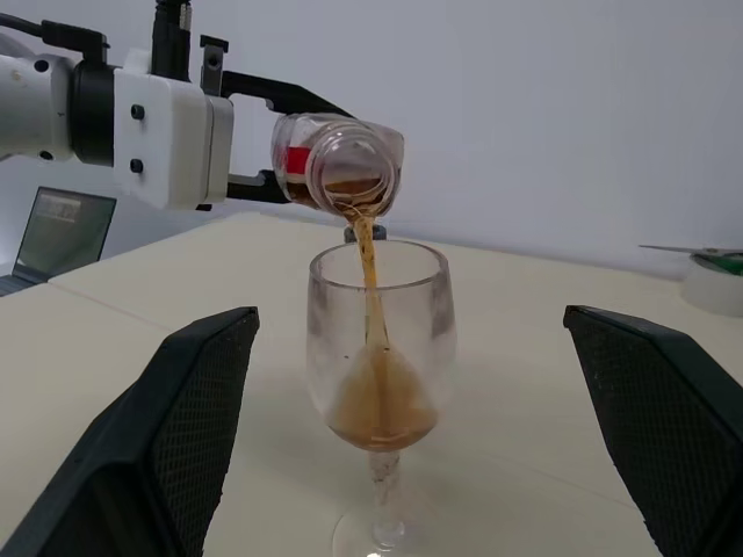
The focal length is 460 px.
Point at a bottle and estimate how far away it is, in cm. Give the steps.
Location: (337, 163)
Edges: (271, 150), (400, 182)
Apparent size = sqrt((400 - 271)**2 + (182 - 150)**2) = 133 px
True size ~ 5.6 cm
Distance = focal length * true size / apparent size = 460 * 5.6 / 133 = 19.4 cm
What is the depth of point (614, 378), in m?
0.083
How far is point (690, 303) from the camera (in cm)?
53.2
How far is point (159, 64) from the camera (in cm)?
18.5
